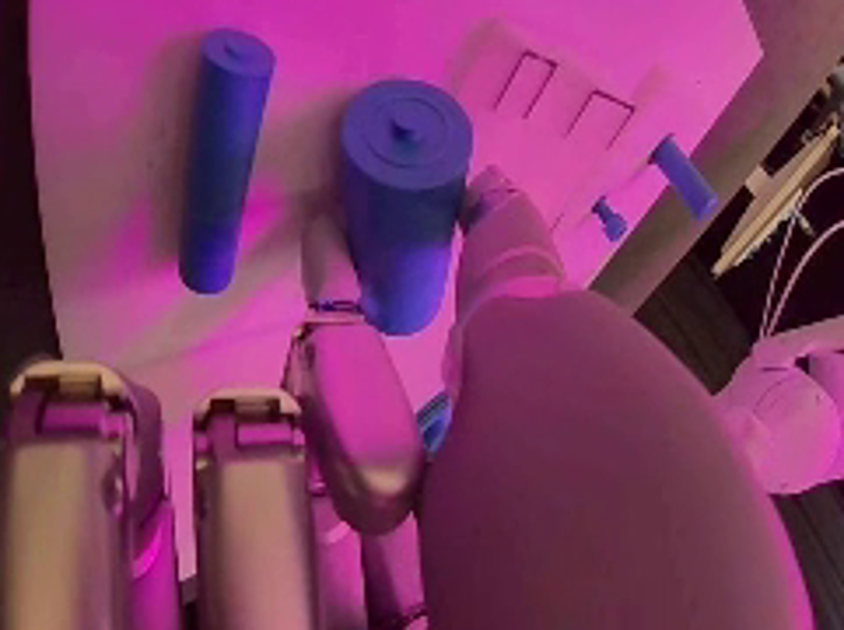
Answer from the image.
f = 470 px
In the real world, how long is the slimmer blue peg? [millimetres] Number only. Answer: 49
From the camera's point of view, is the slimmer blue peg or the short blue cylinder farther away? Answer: short blue cylinder
